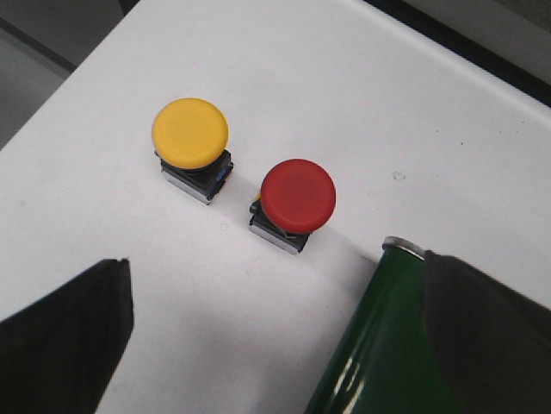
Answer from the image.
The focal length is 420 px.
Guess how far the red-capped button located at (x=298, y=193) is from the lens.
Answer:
About 21.2 centimeters.
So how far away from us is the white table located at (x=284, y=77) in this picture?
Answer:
About 31.6 centimeters.
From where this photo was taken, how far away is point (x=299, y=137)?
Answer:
About 30.3 centimeters.
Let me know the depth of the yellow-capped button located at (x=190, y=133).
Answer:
About 21.6 centimeters.
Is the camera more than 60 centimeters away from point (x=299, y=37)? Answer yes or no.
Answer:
No.
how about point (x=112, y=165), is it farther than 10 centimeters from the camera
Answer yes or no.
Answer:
Yes.
